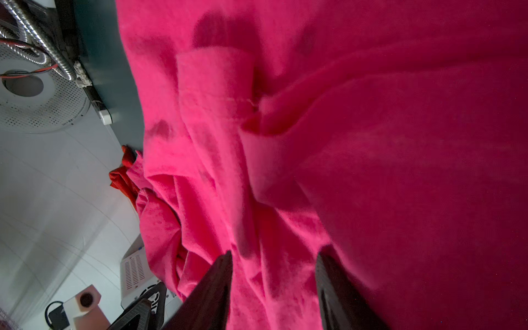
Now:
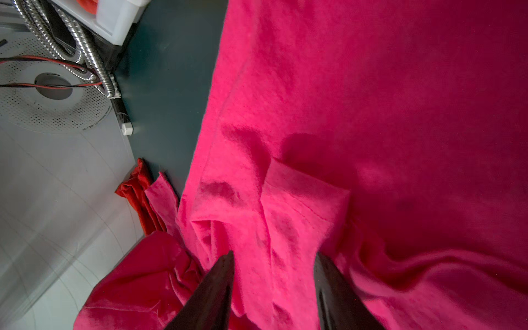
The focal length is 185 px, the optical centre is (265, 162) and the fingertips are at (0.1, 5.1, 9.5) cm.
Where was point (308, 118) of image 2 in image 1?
out of view
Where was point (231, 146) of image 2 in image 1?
[143, 63]
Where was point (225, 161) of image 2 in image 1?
[151, 91]
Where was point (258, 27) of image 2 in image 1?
out of view
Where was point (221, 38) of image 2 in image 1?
out of view
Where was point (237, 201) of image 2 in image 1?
[170, 134]
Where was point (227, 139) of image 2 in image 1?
[136, 53]
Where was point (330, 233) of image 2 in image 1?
[232, 113]
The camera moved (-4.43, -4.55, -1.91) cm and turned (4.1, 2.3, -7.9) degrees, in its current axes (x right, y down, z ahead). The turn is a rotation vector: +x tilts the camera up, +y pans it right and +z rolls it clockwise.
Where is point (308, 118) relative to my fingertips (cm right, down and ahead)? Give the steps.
Same point in image 1: out of view, so can't triangulate
Depth by eye ~ 10.2 cm
Right of the camera = (x - centre x) * depth / focal length = (308 - 265) * 10.2 / 185 = 2.4 cm
Down from the camera = (y - centre y) * depth / focal length = (118 - 162) * 10.2 / 185 = -2.4 cm
Offset = (right, down, depth) - fingertips = (2.4, -2.4, 10.2) - (0.1, 5.1, 9.5) = (2.3, -7.5, 0.7) cm
Between the fingers? no
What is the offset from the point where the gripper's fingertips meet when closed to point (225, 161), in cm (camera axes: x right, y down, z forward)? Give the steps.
Same point in image 1: (151, 91)
Lens distortion: small
Corrected for the turn = (151, 91) rotated by (-4.1, -2.3, 7.9) degrees = (154, 89)
Shift in y = 89 - 161 = -72 px
Pixels from centre = 89 - 162 = -73 px
Depth = (focal length * move down - pixels from centre * move ahead) / shift = (185 * (-4.55) - (-73) * (-1.91)) / (-72) = (-841.75 - 139.43) / (-72) = -981.18 / (-72) = 13.6 cm
Right of the camera = (x - centre x) * depth / focal length = (225 - 265) * 13.6 / 185 = -2.9 cm
Down from the camera = (y - centre y) * depth / focal length = (161 - 162) * 13.6 / 185 = -0.1 cm
Offset = (right, down, depth) - fingertips = (-2.9, -0.1, 13.6) - (0.1, 5.1, 9.5) = (-3.0, -5.2, 4.1) cm
Between the fingers? no
